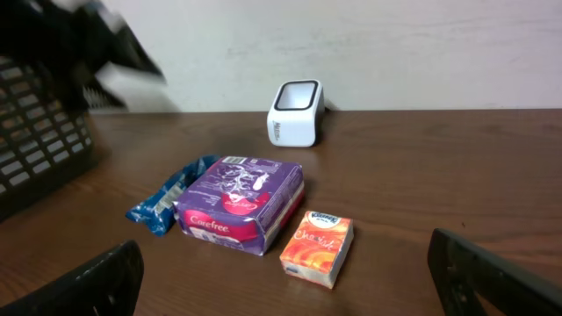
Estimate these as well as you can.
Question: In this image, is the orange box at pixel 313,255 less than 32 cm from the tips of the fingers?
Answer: yes

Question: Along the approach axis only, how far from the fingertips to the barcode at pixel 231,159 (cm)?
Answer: 28.8 cm

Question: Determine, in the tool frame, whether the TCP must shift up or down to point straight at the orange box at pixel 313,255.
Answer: down

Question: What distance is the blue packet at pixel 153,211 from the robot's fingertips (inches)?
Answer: 12.5 in

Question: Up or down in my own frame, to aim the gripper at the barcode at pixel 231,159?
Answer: down

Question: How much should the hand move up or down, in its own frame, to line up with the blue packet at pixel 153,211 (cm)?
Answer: down 14.6 cm

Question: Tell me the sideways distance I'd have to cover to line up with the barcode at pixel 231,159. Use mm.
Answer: left 68 mm

